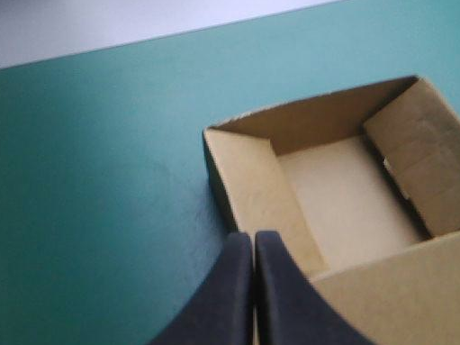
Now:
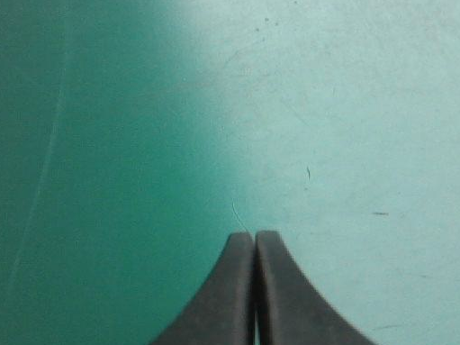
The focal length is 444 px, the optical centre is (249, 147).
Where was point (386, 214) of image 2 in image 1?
out of view
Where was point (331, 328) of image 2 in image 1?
on the gripper
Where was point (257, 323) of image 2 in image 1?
on the gripper
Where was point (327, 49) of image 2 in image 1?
hidden
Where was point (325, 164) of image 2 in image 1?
out of view
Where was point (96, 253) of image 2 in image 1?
out of view
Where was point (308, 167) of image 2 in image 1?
out of view
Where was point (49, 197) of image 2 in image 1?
out of view
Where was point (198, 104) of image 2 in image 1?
out of view
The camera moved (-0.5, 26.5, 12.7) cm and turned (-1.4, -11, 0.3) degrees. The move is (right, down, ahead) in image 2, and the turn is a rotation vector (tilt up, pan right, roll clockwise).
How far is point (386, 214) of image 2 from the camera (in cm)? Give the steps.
Match in image 1: out of view, so can't triangulate
Depth by eye: about 26.6 cm
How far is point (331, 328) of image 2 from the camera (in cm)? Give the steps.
Match in image 1: it moves with the camera, so can't triangulate
Depth by eye: about 7.3 cm
